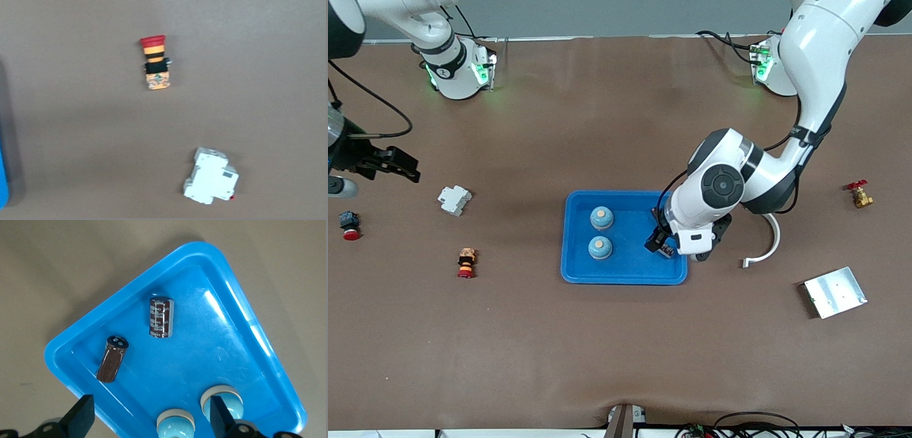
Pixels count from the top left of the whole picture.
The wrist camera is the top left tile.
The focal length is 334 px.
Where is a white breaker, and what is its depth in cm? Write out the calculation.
Position in the image: (211, 176)
Edge pixels: (203, 203), (222, 152)
Apparent size = √((222 − 203)² + (203 − 152)²) = 54 px
Actual size ≈ 8.3 cm
Distance = focal length × actual size ÷ apparent size = 334 × 8.3 ÷ 54 = 51.3 cm
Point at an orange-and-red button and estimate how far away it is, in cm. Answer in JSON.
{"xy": [157, 64], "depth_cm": 48.5}
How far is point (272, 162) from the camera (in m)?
0.53
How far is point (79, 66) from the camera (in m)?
0.52
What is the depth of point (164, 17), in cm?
49.9
